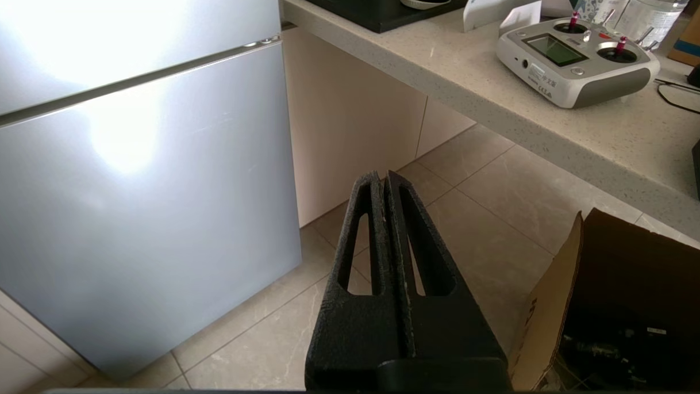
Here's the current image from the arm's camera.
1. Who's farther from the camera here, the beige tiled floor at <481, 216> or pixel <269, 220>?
the beige tiled floor at <481, 216>
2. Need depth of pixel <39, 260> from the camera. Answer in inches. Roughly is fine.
26in
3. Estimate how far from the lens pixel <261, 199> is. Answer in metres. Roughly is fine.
0.95m
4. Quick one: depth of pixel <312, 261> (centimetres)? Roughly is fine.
131cm
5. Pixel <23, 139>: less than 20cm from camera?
no
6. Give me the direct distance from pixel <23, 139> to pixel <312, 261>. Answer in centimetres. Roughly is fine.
90cm
